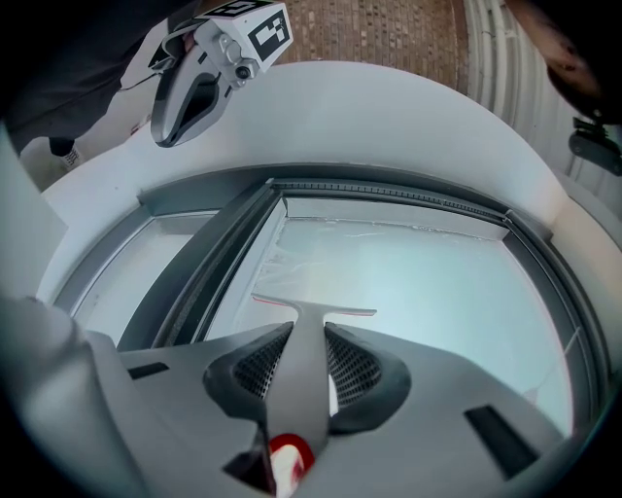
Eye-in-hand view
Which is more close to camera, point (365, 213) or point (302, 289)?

point (302, 289)

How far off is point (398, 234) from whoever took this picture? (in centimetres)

30.5

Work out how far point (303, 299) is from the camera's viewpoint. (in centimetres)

19.9

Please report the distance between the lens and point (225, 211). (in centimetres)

25.7

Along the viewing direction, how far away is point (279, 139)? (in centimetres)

31.4

